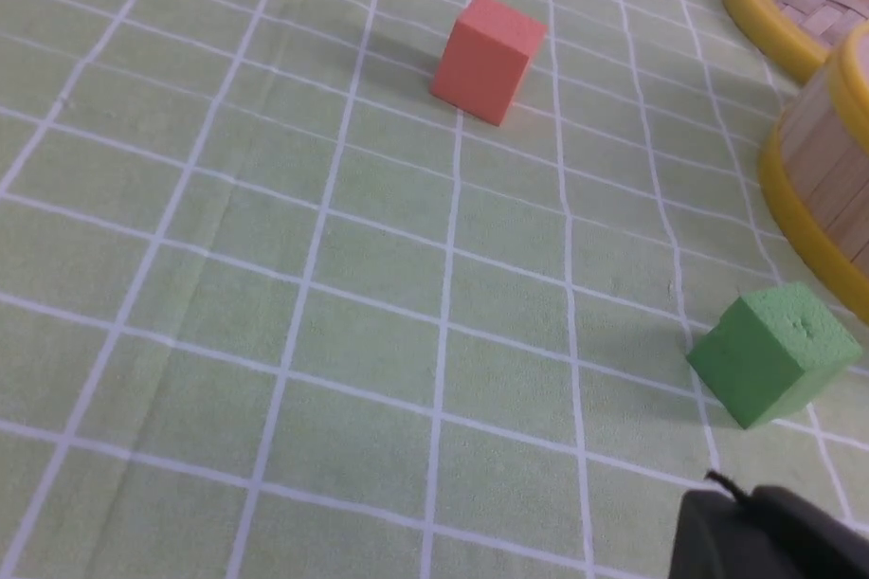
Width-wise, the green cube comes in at 1.9 in.
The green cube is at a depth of 11.2 in.
